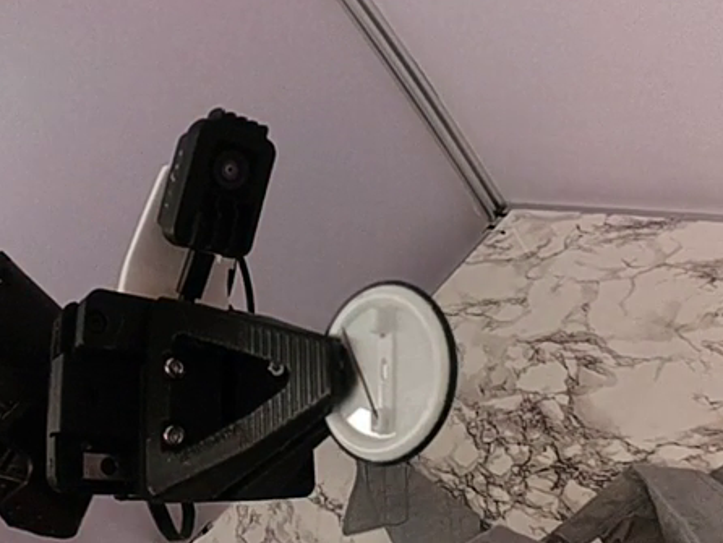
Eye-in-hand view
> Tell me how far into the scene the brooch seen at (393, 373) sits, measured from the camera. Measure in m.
Depth: 0.124 meters.
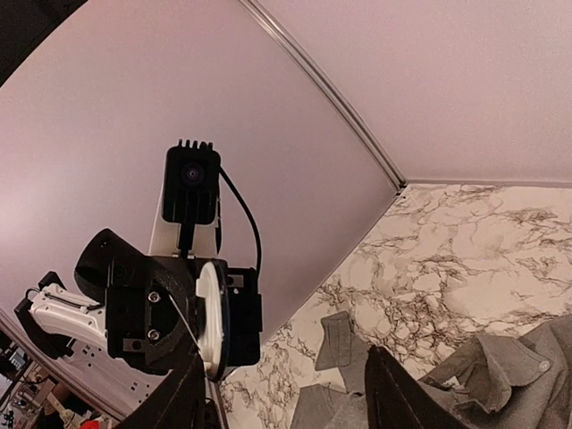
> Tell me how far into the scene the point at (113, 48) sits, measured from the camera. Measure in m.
Depth: 0.597 meters.
